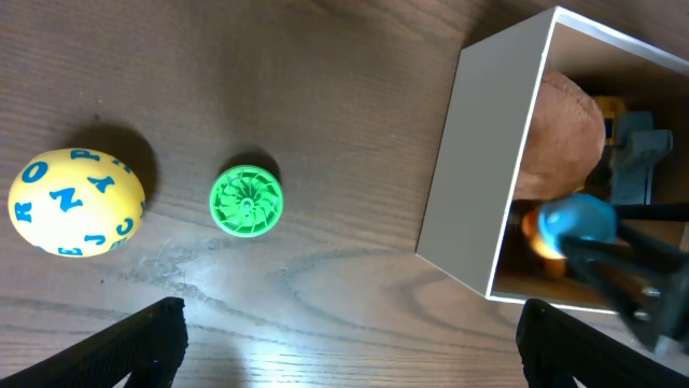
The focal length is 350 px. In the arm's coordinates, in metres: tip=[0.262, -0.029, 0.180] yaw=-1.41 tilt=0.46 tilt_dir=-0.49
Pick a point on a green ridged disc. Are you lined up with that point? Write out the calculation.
Green ridged disc: at (247, 202)
Going straight down, the gripper lands at: (278, 219)
Gap right in the picture: about -0.022 m
Gap up in the picture: about 0.014 m
Picture right, in the arm's axes = (cos(yaw), sin(yaw)) = (cos(-1.41), sin(-1.41)) = (0.160, -0.987)
Picture up, in the arm's axes = (-sin(yaw), cos(yaw)) = (0.987, 0.160)
Move = gap right * picture right + gap up * picture up = -0.022 * (0.160, -0.987) + 0.014 * (0.987, 0.160) = (0.010, 0.024) m
Target = tip + move = (0.262, -0.029) + (0.010, 0.024) = (0.272, -0.005) m
Distance to move = sqrt(0.010^2 + 0.024^2) = 0.026 m
Lined up (within 0.02 m)? 0.026 >= 0.02, so no
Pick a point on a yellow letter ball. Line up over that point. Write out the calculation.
Yellow letter ball: at (74, 202)
Going straight down, the gripper lands at: (278, 219)
Gap right in the picture: about -0.112 m
Gap up in the picture: about 0.020 m
Picture right, in the arm's axes = (cos(yaw), sin(yaw)) = (cos(-1.41), sin(-1.41)) = (0.160, -0.987)
Picture up, in the arm's axes = (-sin(yaw), cos(yaw)) = (0.987, 0.160)
Move = gap right * picture right + gap up * picture up = -0.112 * (0.160, -0.987) + 0.020 * (0.987, 0.160) = (0.002, 0.114) m
Target = tip + move = (0.262, -0.029) + (0.002, 0.114) = (0.264, 0.085) m
Distance to move = sqrt(0.002^2 + 0.114^2) = 0.114 m
Already lined up (within 0.02 m)? 0.114 >= 0.02, so no
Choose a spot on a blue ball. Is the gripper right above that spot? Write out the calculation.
Blue ball: at (575, 220)
Going straight down, the gripper lands at: (278, 219)
Gap right in the picture: about 0.205 m
Gap up in the picture: about 0.002 m
Picture right, in the arm's axes = (cos(yaw), sin(yaw)) = (cos(-1.41), sin(-1.41)) = (0.160, -0.987)
Picture up, in the arm's axes = (-sin(yaw), cos(yaw)) = (0.987, 0.160)
Move = gap right * picture right + gap up * picture up = 0.205 * (0.160, -0.987) + 0.002 * (0.987, 0.160) = (0.035, -0.202) m
Target = tip + move = (0.262, -0.029) + (0.035, -0.202) = (0.297, -0.231) m
Distance to move = sqrt(0.035^2 + (-0.202)^2) = 0.205 m
Lined up (within 0.02 m)? 0.205 >= 0.02, so no
